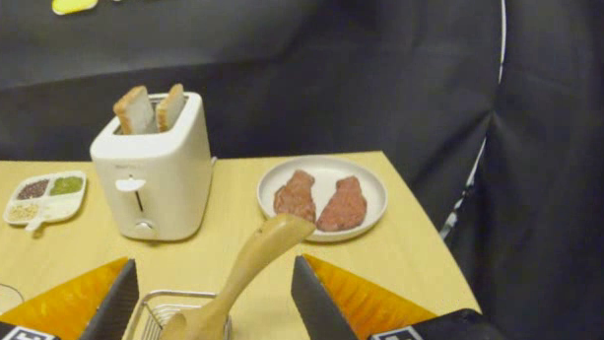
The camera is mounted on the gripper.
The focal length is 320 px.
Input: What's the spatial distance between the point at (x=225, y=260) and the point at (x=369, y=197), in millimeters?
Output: 240 mm
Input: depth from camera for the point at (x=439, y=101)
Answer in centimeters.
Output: 72.3 cm
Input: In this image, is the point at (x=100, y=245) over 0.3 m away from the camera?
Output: Yes
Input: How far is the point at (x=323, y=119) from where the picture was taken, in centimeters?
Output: 70.3 cm
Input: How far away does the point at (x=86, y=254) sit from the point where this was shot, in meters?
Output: 0.352 m
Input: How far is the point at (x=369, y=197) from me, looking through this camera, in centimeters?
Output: 48.5 cm
